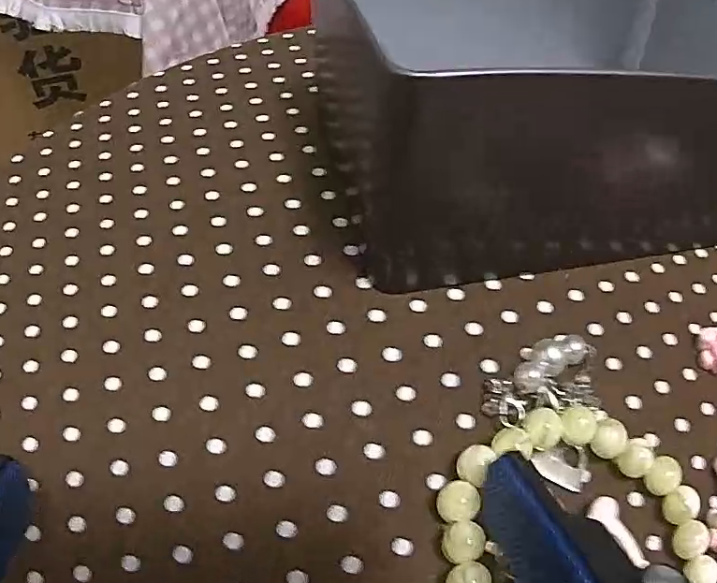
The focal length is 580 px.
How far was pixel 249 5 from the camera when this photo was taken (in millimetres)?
855

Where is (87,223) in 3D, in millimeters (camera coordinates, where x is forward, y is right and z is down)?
(170, -86, -22)

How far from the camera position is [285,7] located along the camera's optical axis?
103.9 cm

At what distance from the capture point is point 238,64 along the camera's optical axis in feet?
0.749

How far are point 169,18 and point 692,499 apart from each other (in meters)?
0.625

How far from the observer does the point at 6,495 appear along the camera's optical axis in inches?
3.52

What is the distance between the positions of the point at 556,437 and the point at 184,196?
0.431ft

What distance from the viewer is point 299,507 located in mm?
122

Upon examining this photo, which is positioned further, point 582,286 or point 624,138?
point 582,286

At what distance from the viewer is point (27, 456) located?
12.2 cm

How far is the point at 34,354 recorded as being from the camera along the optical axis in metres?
0.140

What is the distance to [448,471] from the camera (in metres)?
0.129

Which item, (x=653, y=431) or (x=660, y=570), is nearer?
(x=660, y=570)

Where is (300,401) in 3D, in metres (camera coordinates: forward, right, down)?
(0.138, -0.014, 0.027)

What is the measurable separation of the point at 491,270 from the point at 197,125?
11.8 cm

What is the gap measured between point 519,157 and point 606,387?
6.5cm

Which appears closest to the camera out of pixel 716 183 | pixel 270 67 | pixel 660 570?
pixel 660 570
